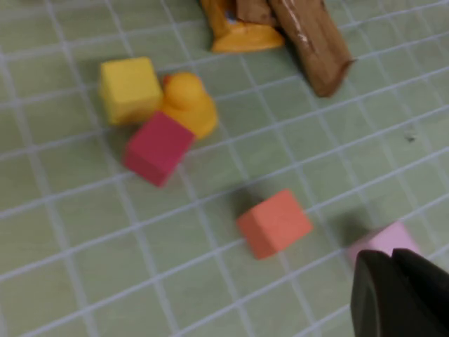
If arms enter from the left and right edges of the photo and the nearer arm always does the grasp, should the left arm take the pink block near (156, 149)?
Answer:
yes
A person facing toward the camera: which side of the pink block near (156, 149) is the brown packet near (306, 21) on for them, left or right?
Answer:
left
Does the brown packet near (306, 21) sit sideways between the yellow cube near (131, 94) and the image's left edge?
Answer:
no
